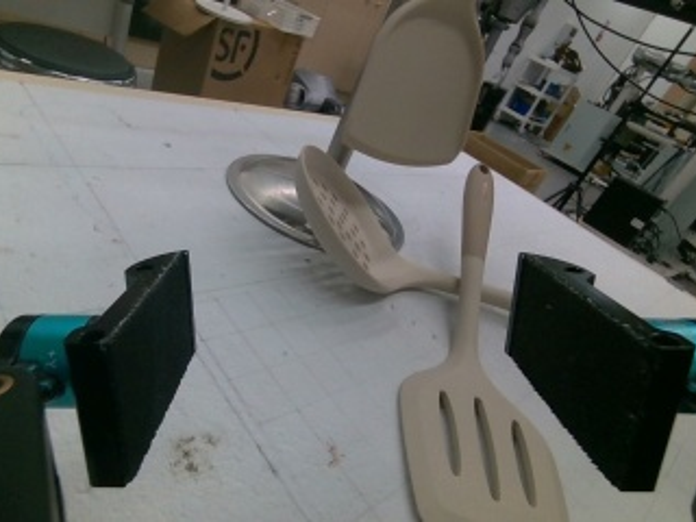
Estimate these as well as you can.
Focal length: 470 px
| depth of the point at column 181, row 288 | 9.0 centimeters. |
| the point at column 144, row 53 vs the point at column 118, row 61 farther | The point at column 144, row 53. |
| the point at column 175, row 455 depth | 15.8 centimeters. |
| the point at column 581, row 159 depth | 394.8 centimeters. |
| the point at column 159, row 68 depth | 178.1 centimeters. |
| the point at column 131, row 96 z distance from camera | 40.0 centimeters. |
